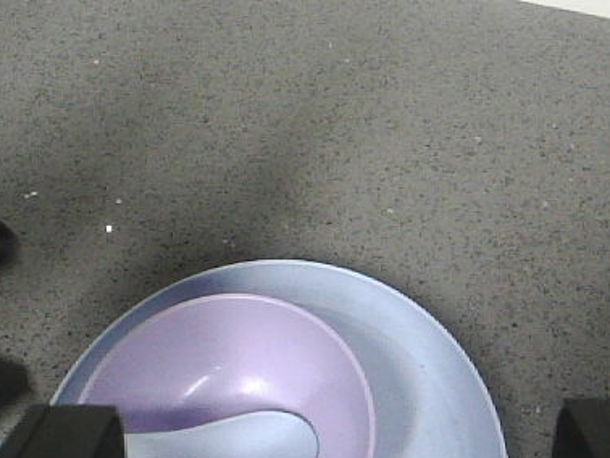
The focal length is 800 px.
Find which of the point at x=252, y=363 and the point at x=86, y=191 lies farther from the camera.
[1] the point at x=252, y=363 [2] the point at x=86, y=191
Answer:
[2] the point at x=86, y=191
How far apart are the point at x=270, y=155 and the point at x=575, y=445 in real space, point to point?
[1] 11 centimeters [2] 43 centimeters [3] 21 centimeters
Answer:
[2] 43 centimeters
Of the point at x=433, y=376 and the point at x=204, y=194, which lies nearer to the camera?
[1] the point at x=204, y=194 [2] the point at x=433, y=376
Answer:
[2] the point at x=433, y=376
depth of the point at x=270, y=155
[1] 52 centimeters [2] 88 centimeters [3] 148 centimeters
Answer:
[1] 52 centimeters
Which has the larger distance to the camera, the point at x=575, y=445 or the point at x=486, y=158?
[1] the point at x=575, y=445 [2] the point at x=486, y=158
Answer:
[2] the point at x=486, y=158
